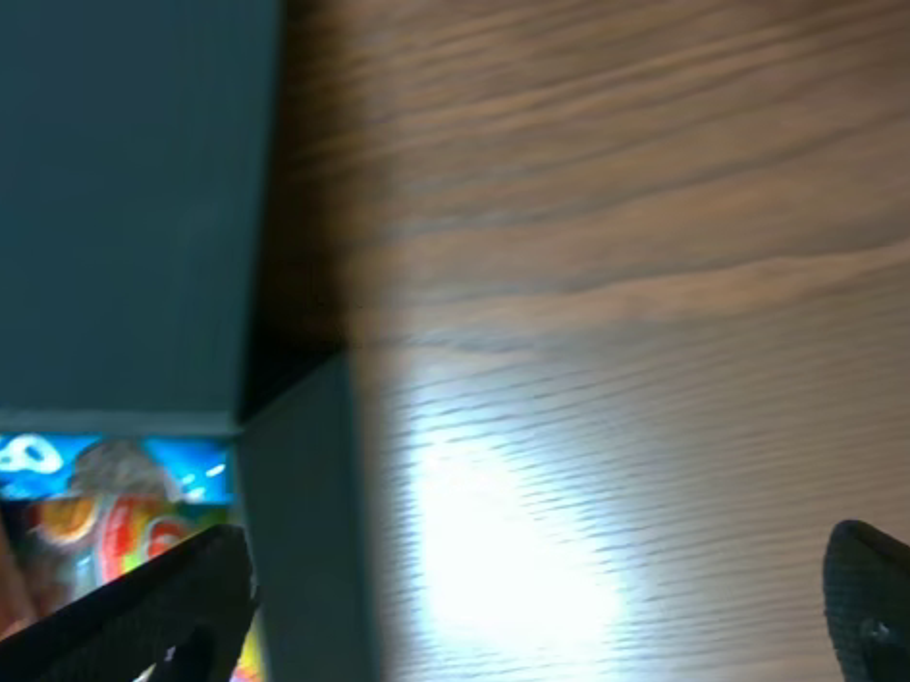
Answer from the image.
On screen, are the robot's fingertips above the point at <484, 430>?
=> No.
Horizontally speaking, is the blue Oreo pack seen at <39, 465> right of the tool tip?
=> No.
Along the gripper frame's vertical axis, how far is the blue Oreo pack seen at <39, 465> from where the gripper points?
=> 49 mm down.
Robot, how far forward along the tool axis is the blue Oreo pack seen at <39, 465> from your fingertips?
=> 94 mm.
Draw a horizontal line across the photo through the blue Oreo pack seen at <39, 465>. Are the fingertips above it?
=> No.
